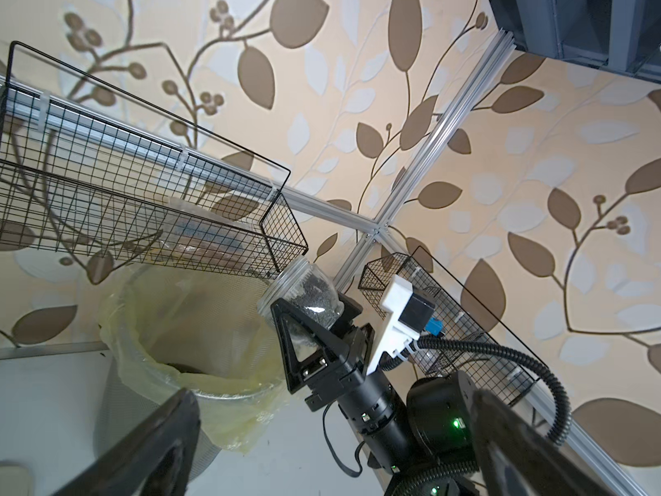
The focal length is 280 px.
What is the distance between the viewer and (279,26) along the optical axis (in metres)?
0.423

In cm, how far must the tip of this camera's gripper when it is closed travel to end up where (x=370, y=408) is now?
20.8

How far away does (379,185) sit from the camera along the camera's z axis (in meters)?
0.745

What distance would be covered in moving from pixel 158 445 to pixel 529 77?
0.841 metres

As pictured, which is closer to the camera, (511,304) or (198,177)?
(198,177)

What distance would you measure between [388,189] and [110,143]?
24.01 inches

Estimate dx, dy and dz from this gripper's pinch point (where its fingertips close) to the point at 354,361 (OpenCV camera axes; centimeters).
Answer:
(2.0, 4.8, 16.0)

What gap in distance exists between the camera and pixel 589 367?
48.1 centimetres

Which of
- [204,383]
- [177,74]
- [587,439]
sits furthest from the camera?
[587,439]

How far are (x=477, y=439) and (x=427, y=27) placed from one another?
668 mm

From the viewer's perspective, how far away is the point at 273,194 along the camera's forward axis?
553mm

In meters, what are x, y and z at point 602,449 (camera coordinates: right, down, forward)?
(0.457, 0.315, 0.454)

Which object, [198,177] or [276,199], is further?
[276,199]

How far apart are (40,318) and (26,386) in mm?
103

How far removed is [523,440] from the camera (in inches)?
2.76

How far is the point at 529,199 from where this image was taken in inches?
22.87

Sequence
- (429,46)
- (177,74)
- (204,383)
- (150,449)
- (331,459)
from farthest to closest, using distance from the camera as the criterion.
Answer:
(331,459), (429,46), (177,74), (204,383), (150,449)

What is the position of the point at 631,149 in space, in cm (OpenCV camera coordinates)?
(53.8, -16.4, 48.3)

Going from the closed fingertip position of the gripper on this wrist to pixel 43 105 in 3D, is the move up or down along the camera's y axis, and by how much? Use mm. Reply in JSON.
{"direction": "up", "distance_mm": 208}

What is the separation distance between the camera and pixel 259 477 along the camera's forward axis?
536mm

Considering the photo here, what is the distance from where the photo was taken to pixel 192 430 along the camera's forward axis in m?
0.091

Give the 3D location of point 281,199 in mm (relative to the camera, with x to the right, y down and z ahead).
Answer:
(-99, -92, 560)

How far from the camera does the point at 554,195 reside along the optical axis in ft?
1.811

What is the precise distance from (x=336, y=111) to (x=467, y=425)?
20.44 inches

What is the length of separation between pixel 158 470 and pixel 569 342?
0.659 m

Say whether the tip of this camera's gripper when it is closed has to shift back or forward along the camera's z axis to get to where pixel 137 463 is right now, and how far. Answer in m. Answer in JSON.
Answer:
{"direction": "back", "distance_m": 0.029}

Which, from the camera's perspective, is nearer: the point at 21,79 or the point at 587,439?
the point at 21,79
